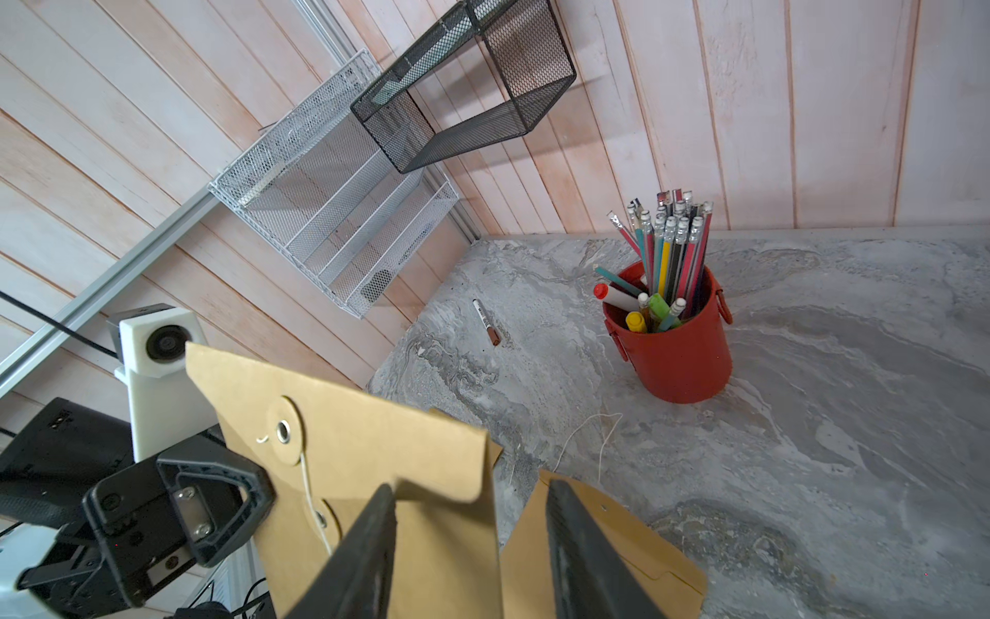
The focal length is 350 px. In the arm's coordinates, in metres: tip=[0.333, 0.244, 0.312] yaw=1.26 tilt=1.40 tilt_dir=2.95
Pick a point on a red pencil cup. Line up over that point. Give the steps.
Red pencil cup: pixel (682, 362)
Spot straight below the gripper: (477, 502)
Error right in the image ~ 0.082 m
Error up in the image ~ 0.183 m
Image right, in the arm's axes = (cos(yaw), sin(yaw)) = (cos(1.26), sin(1.26)) = (0.306, 0.952)
Image up, in the arm's axes = (-sin(yaw), cos(yaw)) = (-0.952, 0.306)
Move = error right * image right + error up * image up = 0.082 * (0.306, 0.952) + 0.183 * (-0.952, 0.306) = (-0.149, 0.134) m
New position = tip + move = (0.333, 0.244) + (-0.149, 0.134) = (0.184, 0.378) m
Length of the move = sqrt((-0.149)**2 + 0.134**2) = 0.200 m
Lined up already (within 0.02 m)? 0.200 >= 0.02, so no
